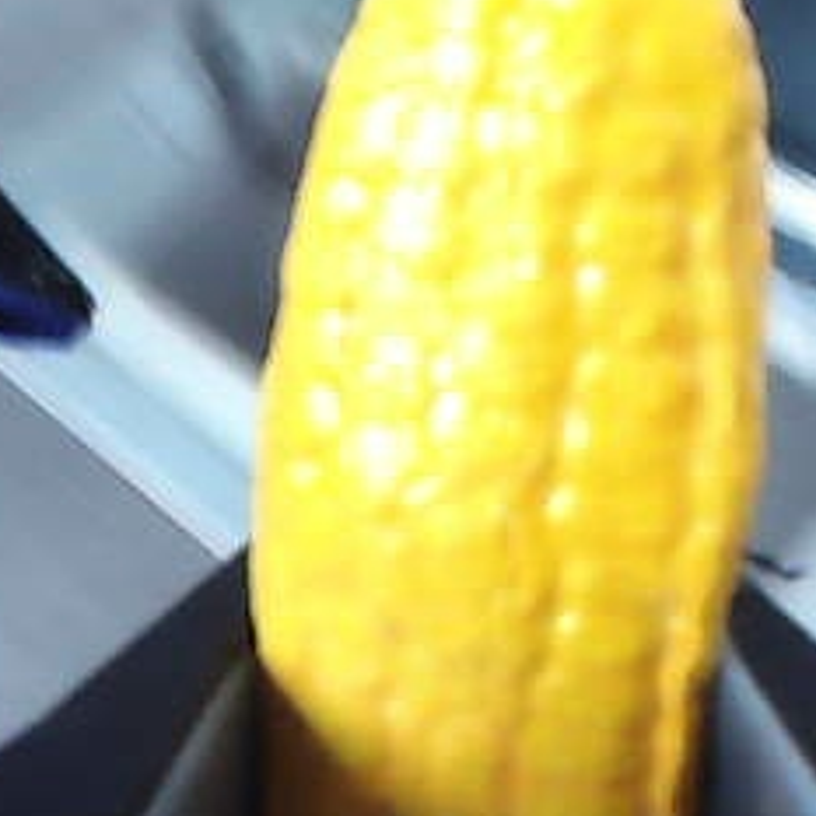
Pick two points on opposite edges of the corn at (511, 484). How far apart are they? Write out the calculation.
Actual size ≈ 3.2 cm
Endpoints: (261, 469), (750, 499)
Apparent size = √((750 - 261)² + (499 - 469)²) = 490 px
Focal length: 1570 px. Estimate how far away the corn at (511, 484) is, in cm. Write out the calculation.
Distance from the camera = focal length × actual size / apparent size = 1570 × 3.2 / 490 = 10.3 cm
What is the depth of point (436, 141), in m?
0.10
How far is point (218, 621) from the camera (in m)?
0.11
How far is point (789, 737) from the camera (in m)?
0.10
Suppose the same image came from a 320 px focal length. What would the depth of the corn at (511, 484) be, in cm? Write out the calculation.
Distance from the camera = focal length × actual size / apparent size = 320 × 3.2 / 490 = 2.1 cm
